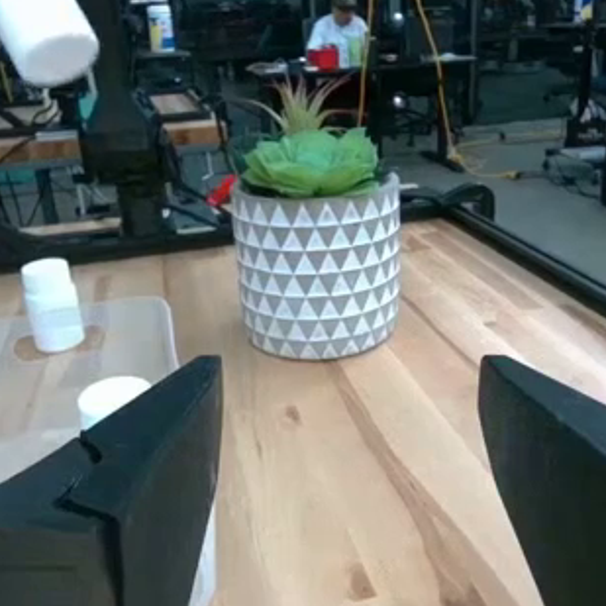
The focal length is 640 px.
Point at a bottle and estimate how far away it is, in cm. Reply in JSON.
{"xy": [65, 336], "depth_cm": 44.7}
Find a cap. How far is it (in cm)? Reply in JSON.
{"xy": [344, 0], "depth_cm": 347.2}
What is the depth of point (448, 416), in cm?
41.1
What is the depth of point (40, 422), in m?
0.43
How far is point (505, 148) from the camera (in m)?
4.78
